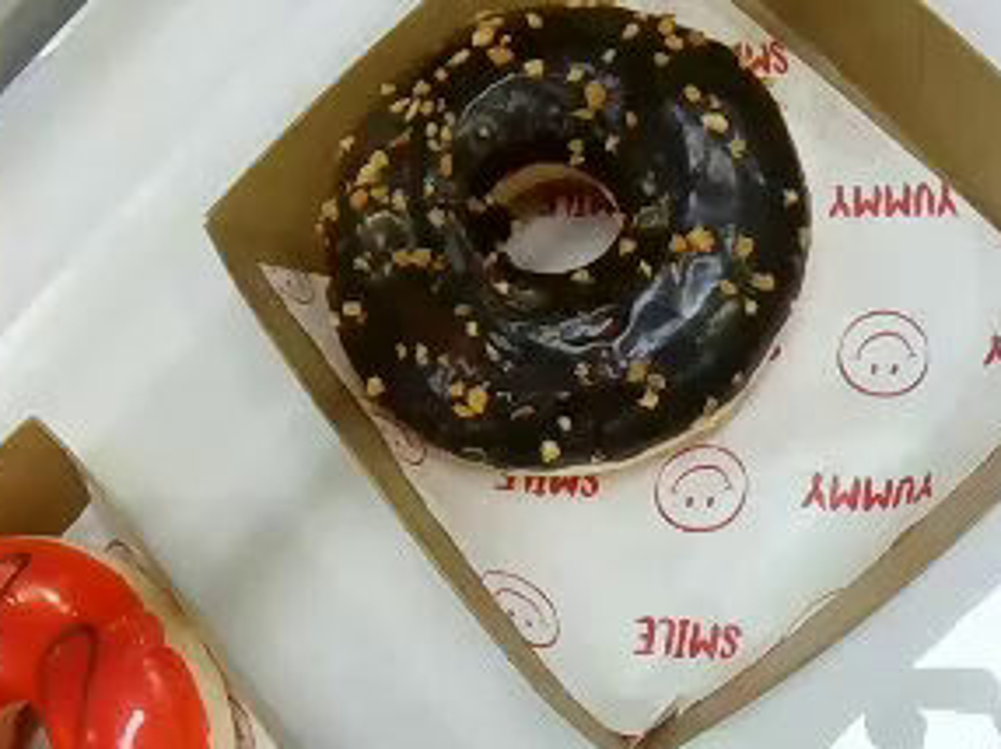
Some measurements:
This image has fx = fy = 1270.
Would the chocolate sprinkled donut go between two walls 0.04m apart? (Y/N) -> N
